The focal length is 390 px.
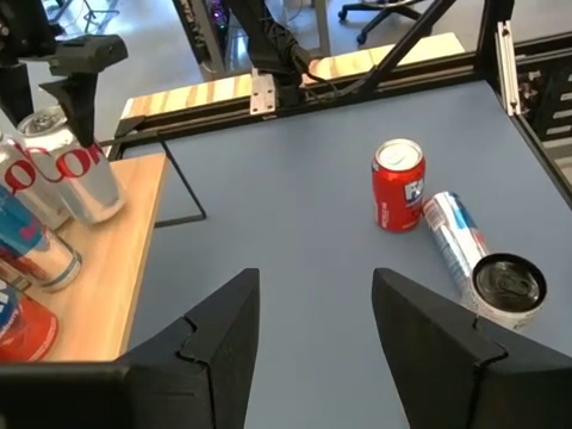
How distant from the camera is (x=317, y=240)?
56.3cm

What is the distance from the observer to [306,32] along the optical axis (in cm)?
251.3

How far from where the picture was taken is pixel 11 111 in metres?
0.375

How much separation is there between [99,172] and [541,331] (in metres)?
0.519

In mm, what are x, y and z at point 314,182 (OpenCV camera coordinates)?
(46, -52, 639)

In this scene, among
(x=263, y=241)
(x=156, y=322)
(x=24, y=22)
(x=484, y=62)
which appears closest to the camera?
(x=24, y=22)

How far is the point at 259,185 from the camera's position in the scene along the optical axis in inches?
26.04

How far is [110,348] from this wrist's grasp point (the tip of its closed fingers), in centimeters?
31.9

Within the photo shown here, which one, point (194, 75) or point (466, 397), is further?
point (194, 75)

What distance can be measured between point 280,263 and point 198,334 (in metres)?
0.486

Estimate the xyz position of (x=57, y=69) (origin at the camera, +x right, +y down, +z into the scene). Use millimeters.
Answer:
(-206, -130, 342)

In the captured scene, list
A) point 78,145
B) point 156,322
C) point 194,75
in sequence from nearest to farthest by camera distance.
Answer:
point 78,145
point 156,322
point 194,75

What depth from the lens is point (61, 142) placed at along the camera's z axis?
0.376 m

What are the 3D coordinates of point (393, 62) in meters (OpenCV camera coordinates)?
(0.196, -0.277, 0.705)

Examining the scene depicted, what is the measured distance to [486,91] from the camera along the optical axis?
69.6 centimetres

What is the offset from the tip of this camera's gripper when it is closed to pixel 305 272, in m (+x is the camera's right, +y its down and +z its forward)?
(0.018, 0.060, 0.423)

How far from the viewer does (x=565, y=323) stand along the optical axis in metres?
0.425

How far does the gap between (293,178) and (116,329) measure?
0.379 metres

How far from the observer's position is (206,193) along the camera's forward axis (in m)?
0.675

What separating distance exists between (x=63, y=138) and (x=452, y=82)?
2.145 feet

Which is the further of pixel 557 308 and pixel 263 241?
pixel 263 241

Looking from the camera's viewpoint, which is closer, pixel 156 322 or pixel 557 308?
pixel 557 308

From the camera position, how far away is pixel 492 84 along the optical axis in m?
0.696

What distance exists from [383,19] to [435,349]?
108.47 inches

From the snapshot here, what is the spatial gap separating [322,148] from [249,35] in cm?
22.4

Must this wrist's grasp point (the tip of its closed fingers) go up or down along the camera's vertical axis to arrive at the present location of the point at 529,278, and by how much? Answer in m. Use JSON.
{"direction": "down", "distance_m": 0.032}

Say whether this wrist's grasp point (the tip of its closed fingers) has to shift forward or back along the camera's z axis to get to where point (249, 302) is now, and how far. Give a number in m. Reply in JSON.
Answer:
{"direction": "back", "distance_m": 0.025}
